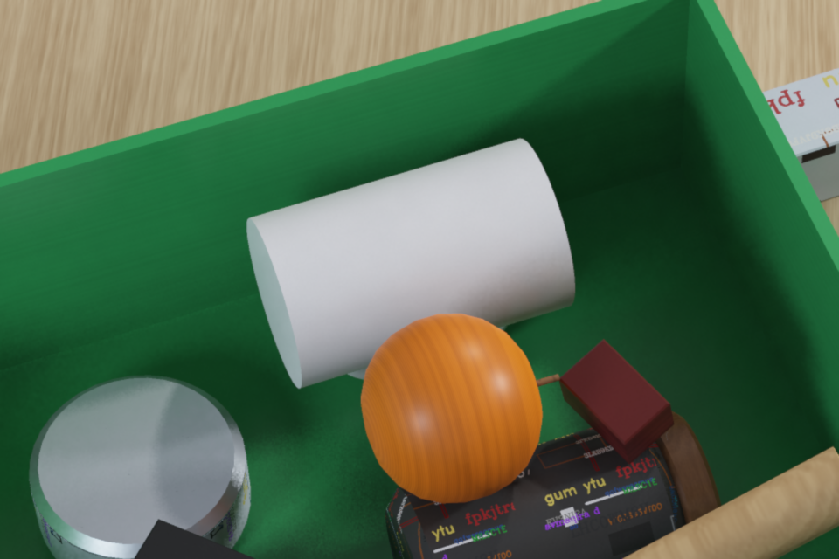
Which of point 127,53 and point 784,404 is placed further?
point 127,53

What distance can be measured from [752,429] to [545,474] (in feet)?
0.41

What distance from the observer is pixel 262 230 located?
4.186ft

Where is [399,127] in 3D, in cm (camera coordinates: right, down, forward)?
(-0.8, -6.1, 133.0)

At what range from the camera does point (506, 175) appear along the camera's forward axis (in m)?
1.28

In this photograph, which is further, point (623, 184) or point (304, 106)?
point (623, 184)

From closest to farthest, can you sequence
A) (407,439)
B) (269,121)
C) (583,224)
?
(407,439) < (269,121) < (583,224)

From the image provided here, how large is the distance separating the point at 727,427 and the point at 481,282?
0.433ft

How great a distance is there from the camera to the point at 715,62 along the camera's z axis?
4.327 feet

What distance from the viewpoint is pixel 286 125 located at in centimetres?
130.5

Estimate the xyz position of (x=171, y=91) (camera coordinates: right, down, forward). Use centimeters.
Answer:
(-10.8, -8.2, 145.4)

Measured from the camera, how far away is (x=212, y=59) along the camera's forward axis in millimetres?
1464

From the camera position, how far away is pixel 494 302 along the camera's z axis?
128.4cm

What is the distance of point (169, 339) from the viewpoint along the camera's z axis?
4.507 feet

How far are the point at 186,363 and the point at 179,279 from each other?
3.6 cm

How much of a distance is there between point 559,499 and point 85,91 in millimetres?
334

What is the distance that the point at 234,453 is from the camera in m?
1.30

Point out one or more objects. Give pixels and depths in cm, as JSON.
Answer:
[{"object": "jar", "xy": [566, 504], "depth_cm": 124.3}, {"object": "mug", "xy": [410, 258], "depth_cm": 127.0}]
